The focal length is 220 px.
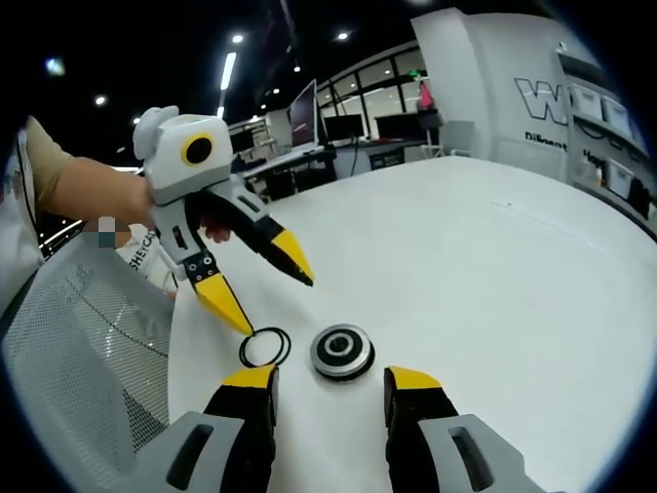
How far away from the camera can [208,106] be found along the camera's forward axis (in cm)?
260.2

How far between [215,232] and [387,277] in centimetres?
18.2

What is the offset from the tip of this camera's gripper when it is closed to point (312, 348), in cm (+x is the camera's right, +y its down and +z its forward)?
(-1.7, -0.1, 1.5)

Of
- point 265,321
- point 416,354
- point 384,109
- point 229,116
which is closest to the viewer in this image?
point 416,354

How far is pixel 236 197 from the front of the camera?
0.569ft

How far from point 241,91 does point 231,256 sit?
3.91 meters

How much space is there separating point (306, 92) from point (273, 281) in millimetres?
661

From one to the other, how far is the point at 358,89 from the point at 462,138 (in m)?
2.27

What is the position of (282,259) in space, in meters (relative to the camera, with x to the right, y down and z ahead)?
(-0.039, -0.001, 0.172)

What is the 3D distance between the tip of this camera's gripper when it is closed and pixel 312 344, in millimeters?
25

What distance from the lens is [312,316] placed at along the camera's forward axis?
191mm

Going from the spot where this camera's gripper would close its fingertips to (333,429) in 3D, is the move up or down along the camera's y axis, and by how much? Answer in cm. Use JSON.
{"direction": "down", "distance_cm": 4.2}

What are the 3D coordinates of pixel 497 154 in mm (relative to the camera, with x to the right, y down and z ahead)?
(838, -533, 756)

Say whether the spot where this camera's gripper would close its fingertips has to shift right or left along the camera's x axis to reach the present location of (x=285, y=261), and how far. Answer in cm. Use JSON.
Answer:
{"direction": "left", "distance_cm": 4.0}

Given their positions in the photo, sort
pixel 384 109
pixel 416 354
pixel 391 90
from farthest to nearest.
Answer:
1. pixel 384 109
2. pixel 391 90
3. pixel 416 354

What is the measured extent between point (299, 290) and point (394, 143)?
6.335ft

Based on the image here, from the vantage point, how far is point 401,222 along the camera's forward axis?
0.32 m

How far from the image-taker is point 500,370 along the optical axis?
0.340 feet

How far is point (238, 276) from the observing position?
0.27 metres

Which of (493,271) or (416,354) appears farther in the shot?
(493,271)

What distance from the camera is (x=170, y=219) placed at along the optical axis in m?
0.13

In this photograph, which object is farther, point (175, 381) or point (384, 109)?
point (384, 109)

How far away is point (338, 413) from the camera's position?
11.3 cm

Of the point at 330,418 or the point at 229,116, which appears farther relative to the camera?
the point at 229,116

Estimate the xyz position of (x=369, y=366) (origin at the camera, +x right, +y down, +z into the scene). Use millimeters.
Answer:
(25, 70, 129)

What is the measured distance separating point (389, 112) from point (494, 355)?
11.520 feet

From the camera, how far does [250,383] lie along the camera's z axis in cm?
8.4
